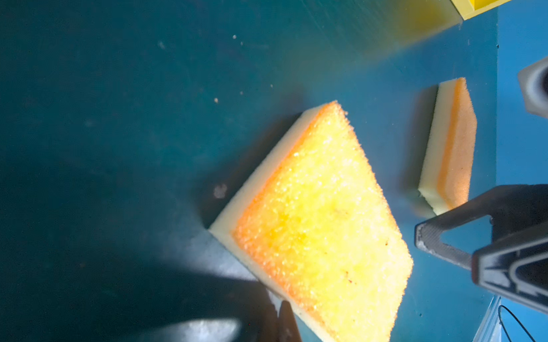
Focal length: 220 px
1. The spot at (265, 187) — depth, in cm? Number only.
7.7
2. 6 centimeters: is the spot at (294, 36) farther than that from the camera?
yes
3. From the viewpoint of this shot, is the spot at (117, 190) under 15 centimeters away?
yes
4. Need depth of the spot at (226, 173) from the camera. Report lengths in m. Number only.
0.084
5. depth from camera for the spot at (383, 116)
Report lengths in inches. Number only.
6.2
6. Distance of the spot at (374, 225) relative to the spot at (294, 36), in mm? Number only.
92
